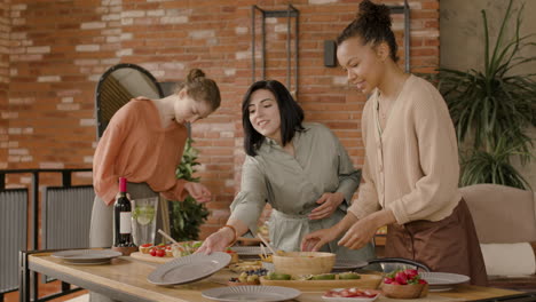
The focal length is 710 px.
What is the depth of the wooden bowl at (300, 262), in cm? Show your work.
Edges: (272, 263), (335, 263)
Physical span ≈ 16.7 cm
Apparent span = 335 − 272 = 63 px
Distance = focal length × physical span / apparent span = 710 × 16.7 / 63 = 188.2 cm
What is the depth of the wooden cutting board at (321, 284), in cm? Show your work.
Edges: (260, 284), (381, 281)
Physical span ≈ 30.3 cm
Apparent span = √((381 − 260)² + (284 − 281)²) = 121 px
Distance = focal length × physical span / apparent span = 710 × 30.3 / 121 = 177.8 cm
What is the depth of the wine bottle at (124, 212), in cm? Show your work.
Edges: (124, 178), (124, 247)
Physical span ≈ 25.6 cm
Apparent span = 247 − 178 = 69 px
Distance = focal length × physical span / apparent span = 710 × 25.6 / 69 = 263.4 cm
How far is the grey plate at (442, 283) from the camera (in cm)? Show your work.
Edges: (421, 277), (470, 279)
Physical span ≈ 12.2 cm
Apparent span = √((470 − 421)² + (279 − 277)²) = 49 px
Distance = focal length × physical span / apparent span = 710 × 12.2 / 49 = 176.8 cm
